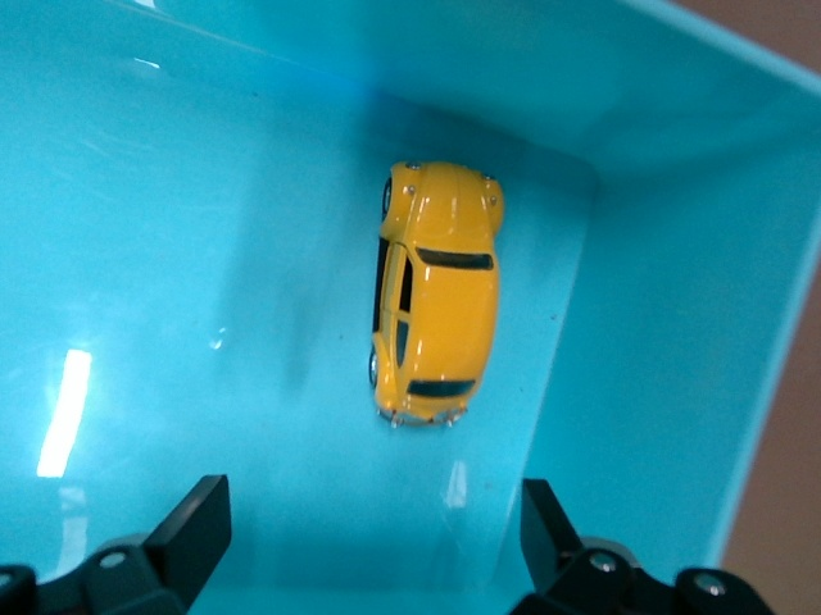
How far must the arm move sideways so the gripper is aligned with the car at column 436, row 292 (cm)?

Right 2.0 cm

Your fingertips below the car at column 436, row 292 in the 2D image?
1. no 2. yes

2

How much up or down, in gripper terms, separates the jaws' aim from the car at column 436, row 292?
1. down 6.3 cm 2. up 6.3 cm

2

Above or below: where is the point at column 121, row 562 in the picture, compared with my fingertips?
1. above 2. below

2

